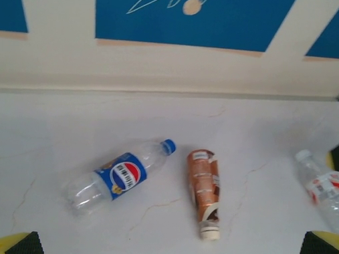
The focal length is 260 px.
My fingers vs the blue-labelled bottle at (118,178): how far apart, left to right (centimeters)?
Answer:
left by 8.3 centimeters
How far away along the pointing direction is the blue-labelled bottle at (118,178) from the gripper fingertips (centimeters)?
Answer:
30.7 centimeters
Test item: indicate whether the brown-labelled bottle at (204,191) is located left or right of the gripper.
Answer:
right
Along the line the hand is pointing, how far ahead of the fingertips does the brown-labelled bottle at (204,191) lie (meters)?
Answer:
0.320 meters
